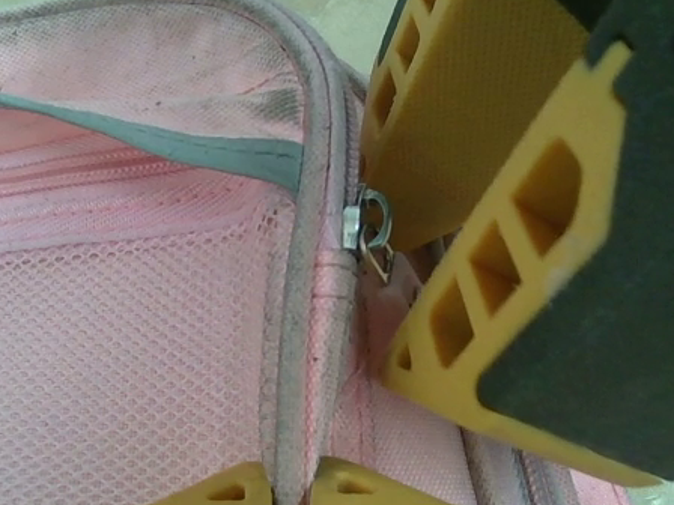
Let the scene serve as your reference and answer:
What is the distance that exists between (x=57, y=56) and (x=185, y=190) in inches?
1.95

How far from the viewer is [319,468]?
0.275 feet

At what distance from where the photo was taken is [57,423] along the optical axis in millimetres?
145

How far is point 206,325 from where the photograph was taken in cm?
15.0

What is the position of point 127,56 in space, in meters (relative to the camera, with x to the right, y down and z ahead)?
(-0.055, -0.052, 0.153)

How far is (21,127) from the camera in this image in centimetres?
17.3

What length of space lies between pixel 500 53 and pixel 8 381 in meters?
0.145

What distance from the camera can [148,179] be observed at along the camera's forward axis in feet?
0.561

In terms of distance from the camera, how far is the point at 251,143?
15.3 cm

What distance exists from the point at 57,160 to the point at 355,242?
0.121 metres

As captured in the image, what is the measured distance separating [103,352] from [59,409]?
0.72 inches

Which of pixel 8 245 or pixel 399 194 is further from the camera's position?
pixel 8 245

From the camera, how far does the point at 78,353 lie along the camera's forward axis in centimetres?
15.2

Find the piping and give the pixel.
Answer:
(286, 367)

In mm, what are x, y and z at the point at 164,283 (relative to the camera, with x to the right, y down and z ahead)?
(-47, 8, 158)

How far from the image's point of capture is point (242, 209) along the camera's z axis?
6.29 inches

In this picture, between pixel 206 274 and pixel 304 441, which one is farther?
pixel 206 274

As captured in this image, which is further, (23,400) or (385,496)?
(23,400)
